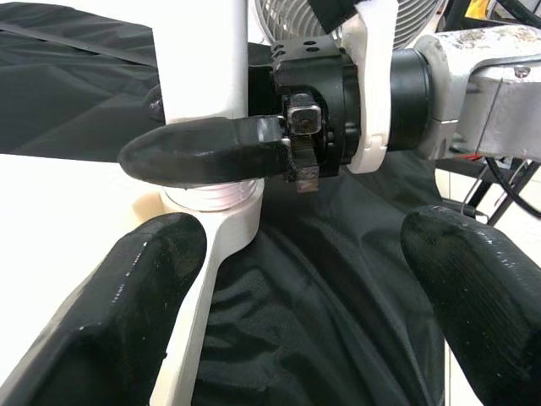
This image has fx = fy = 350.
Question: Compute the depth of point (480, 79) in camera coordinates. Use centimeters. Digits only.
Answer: 13.1

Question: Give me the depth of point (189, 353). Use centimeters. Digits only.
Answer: 15.7

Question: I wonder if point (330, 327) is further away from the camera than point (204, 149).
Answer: Yes.

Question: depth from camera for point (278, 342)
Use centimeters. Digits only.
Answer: 18.2

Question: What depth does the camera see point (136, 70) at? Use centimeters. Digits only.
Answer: 40.9

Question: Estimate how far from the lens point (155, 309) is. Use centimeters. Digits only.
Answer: 6.9

